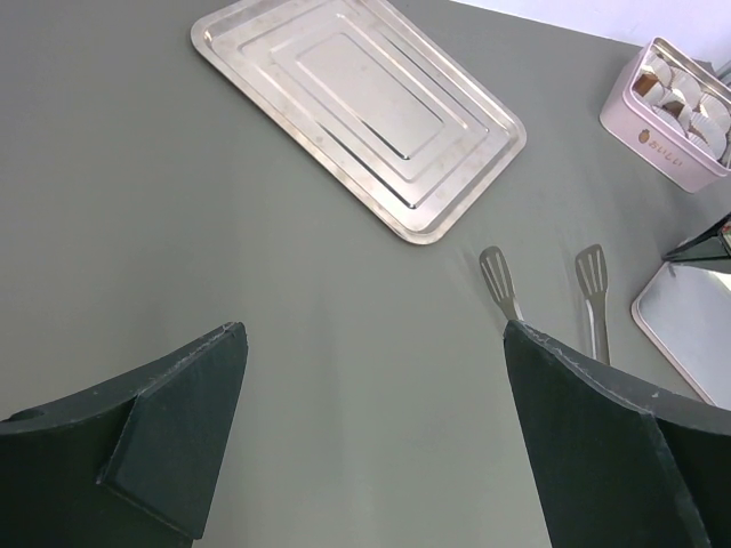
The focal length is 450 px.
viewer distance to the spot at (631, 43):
748 millimeters.
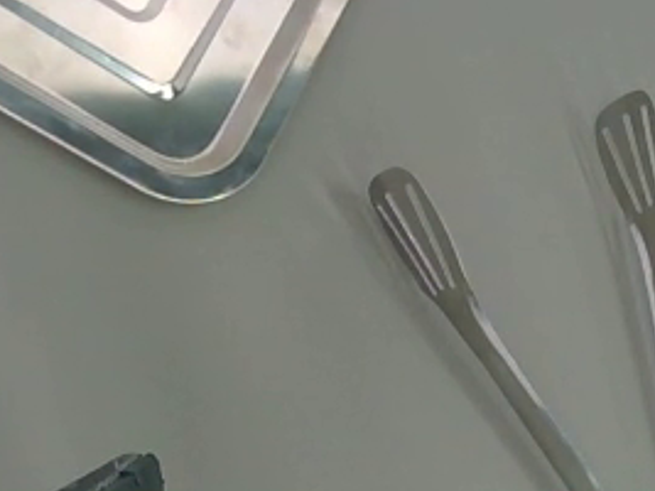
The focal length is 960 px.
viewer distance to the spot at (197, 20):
404 millimeters.
